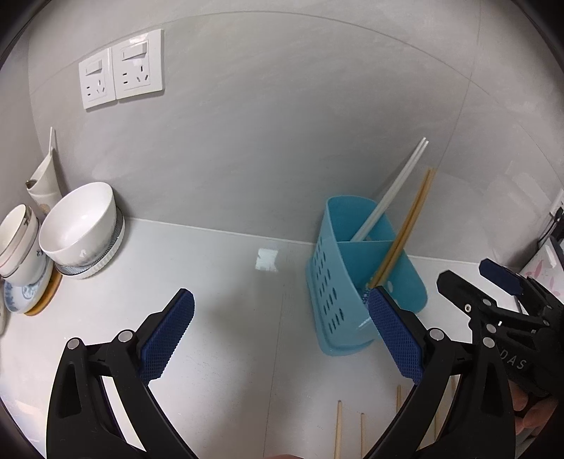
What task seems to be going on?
Putting chopsticks into a holder

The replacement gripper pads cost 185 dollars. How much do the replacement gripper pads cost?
They cost 185 dollars.

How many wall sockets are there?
Two wall sockets

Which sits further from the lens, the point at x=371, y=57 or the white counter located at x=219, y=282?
The white counter located at x=219, y=282

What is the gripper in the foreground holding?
It isn't holding anything; its jaws are open and empty.

